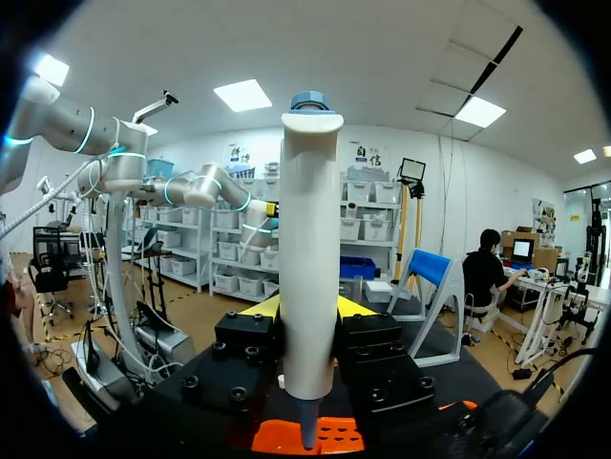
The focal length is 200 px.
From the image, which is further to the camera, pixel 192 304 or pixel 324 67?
pixel 192 304

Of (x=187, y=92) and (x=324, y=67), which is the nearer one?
(x=324, y=67)

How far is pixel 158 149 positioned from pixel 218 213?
2942mm

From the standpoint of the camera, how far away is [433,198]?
2.49m

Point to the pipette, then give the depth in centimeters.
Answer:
[309,238], 7.6 centimeters

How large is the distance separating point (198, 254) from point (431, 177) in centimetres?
350.9

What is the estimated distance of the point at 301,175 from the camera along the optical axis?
7.5 centimetres

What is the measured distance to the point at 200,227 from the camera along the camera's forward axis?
2.46 meters

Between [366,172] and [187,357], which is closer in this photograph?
[187,357]

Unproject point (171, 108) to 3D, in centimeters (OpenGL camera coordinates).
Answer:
(-205.2, 170.7, -209.9)

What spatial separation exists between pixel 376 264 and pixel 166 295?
2.94 metres

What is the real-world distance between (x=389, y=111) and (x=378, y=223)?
4.942ft

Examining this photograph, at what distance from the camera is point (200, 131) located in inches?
119.56

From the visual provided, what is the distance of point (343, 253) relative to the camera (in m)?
2.72

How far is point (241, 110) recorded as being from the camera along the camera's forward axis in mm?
2401

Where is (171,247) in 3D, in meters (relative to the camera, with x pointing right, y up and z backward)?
(-2.271, -0.386, -2.734)

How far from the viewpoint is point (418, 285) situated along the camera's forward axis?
216.9cm

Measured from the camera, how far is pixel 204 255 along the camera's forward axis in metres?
2.71
